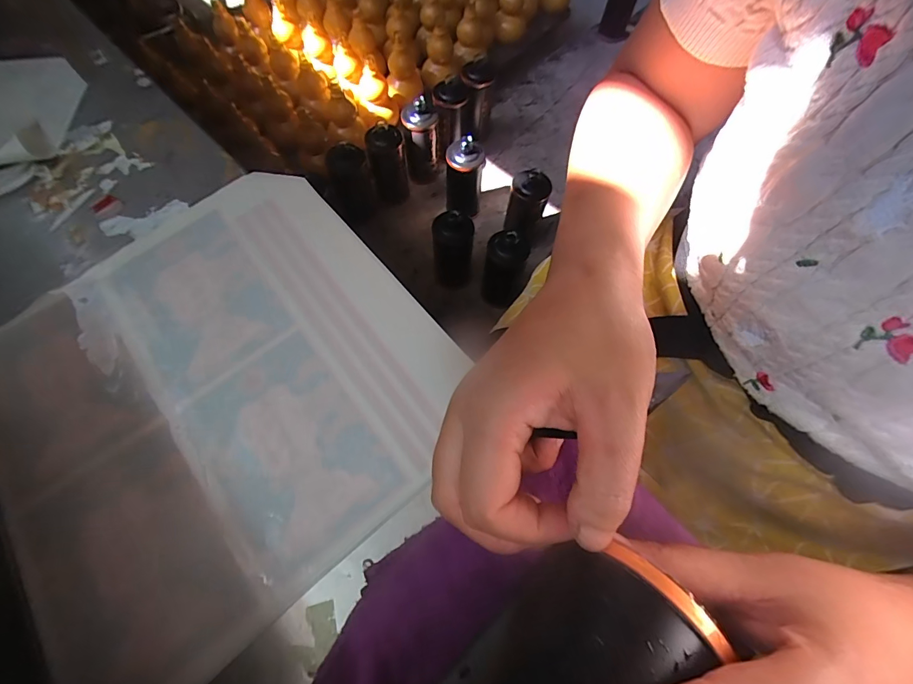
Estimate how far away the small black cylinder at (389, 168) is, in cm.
92.2
